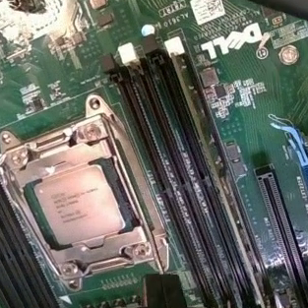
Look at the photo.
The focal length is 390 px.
straight-line distance the green motherboard at (63, 43) to the cpu at (74, 203) (meters)	0.082
the green motherboard at (63, 43) range from camera (meters)	0.192
farther from viewpoint the cpu at (74, 203) vs pixel (266, 10)	cpu at (74, 203)
pixel (273, 100) distance from viewpoint (meters)	0.182
pixel (291, 250) depth (meters)	0.193
range to pixel (203, 279) (meters)	0.209
